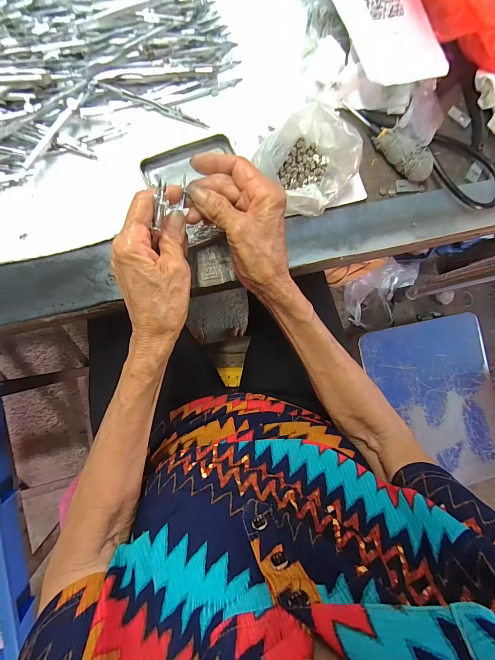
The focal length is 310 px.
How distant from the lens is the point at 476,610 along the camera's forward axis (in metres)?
0.143

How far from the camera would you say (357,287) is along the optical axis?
1005 mm

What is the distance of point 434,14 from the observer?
0.341 m

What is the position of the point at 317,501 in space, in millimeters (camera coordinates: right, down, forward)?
(56, 137, 247)

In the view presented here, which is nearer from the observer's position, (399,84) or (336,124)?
(336,124)

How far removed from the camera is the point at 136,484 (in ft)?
0.877

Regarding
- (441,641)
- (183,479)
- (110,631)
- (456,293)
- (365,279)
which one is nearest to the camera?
(441,641)

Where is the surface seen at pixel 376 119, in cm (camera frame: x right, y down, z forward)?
(14.7, -24.1, 35.3)

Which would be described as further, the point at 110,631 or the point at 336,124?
the point at 336,124

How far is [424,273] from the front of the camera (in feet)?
3.657

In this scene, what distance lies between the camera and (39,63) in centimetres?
27.2

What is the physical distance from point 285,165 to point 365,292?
29.93 inches

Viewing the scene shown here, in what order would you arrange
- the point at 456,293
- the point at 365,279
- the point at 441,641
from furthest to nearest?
the point at 456,293, the point at 365,279, the point at 441,641

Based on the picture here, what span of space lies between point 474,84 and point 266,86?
0.816 ft

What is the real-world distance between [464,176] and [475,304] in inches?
38.54

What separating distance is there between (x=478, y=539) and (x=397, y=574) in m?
0.055

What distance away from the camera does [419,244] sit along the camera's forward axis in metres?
0.361

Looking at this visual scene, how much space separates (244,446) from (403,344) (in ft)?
2.641

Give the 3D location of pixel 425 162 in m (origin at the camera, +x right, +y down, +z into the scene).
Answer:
(0.190, -0.179, 0.329)

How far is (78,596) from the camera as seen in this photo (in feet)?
0.688

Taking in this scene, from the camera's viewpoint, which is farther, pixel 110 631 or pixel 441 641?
pixel 110 631

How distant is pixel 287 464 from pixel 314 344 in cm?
11.1

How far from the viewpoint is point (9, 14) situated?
26.1cm
